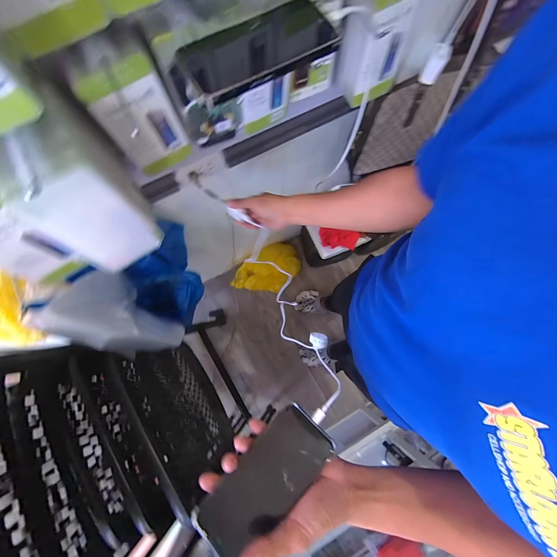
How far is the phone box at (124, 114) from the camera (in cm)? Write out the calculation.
Endpoints: (101, 54), (180, 162)
Physical span ≈ 18.6 cm
Span in pixels = √((180 - 101)² + (162 - 54)²) = 134 px
Focal length ≈ 260 px
Distance from the camera = focal length · physical span / span in pixels = 260 · 18.6 / 134 = 36.1 cm
